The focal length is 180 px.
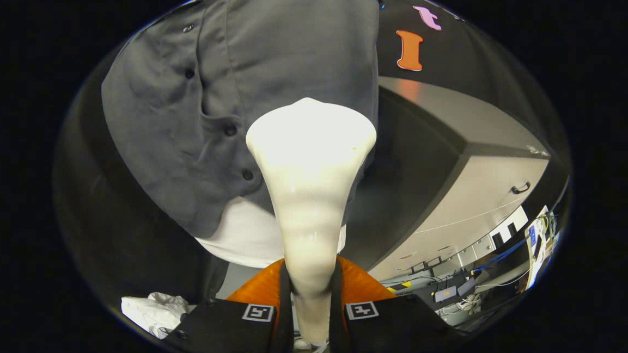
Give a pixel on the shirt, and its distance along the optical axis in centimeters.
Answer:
(240, 94), 19.4 centimeters

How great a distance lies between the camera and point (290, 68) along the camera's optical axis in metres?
0.175

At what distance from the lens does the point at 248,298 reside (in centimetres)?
7.1

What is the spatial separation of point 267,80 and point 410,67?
0.964 meters

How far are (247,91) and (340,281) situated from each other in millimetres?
251

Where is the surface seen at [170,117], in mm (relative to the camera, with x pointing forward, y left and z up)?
(192, 229, 113)

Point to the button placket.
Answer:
(230, 130)

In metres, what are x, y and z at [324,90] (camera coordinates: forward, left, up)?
(0.193, -0.013, 0.123)

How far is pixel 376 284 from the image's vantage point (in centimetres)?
8.7

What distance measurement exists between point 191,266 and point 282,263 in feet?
3.694

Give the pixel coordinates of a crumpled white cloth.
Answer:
(156,312)

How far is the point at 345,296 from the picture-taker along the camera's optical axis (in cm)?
7.7

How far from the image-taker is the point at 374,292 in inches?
3.08

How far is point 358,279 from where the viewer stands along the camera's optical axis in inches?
3.71

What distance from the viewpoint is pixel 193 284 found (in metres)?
0.675

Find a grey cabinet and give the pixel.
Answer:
[480,192]

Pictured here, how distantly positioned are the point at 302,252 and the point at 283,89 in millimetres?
205

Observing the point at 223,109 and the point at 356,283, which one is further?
the point at 223,109

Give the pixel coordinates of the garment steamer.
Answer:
(310, 165)

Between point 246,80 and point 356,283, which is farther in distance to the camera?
point 246,80

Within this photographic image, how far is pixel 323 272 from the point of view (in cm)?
10.3
